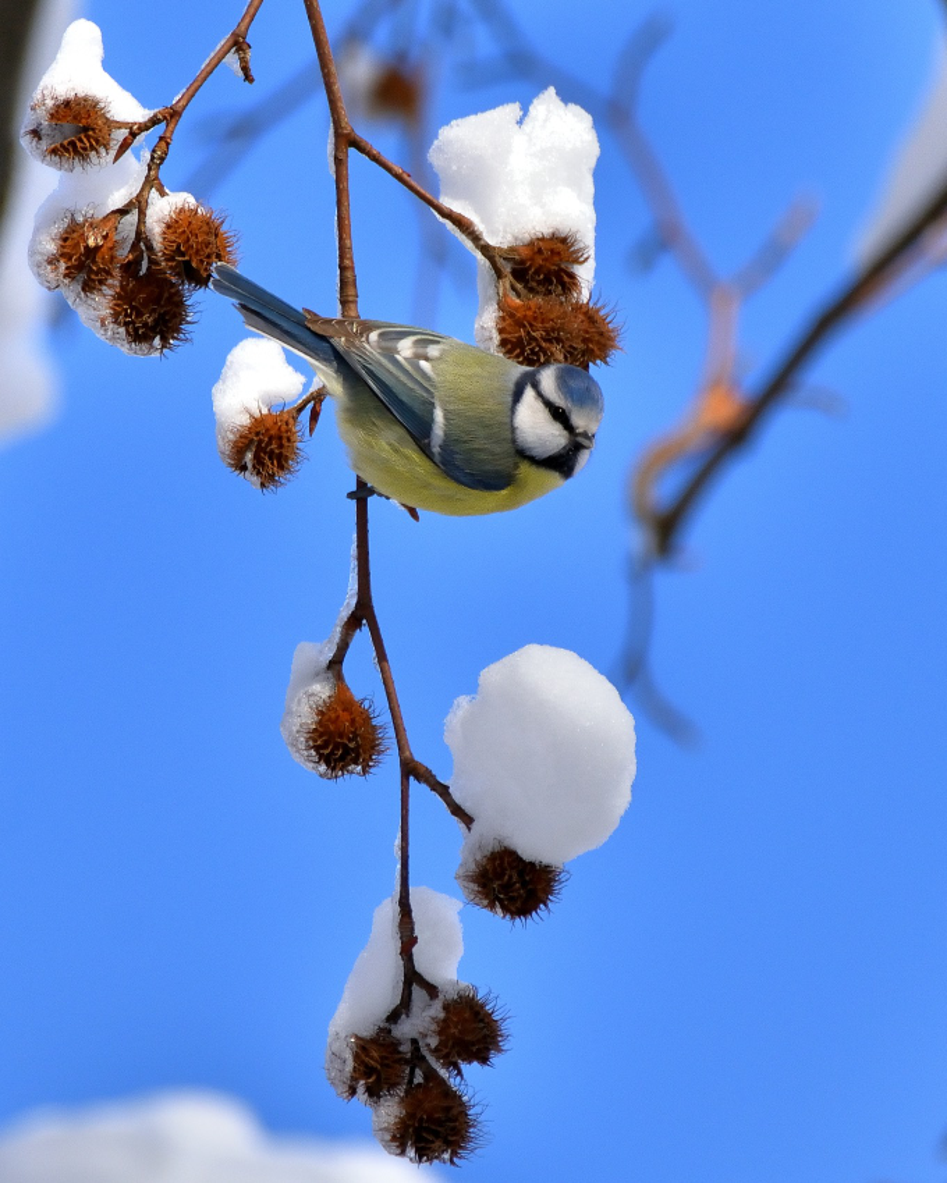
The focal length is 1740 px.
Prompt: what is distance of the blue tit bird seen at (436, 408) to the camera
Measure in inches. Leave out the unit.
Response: 19.9

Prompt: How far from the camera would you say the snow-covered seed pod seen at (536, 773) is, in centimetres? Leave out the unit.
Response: 41.2

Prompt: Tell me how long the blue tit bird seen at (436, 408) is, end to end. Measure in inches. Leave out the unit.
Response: 4.7

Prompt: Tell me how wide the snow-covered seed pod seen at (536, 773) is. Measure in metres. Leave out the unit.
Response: 0.044

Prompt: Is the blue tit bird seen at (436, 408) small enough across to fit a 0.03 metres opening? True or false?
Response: false

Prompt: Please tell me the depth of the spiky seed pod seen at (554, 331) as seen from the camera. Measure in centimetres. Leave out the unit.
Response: 44.0

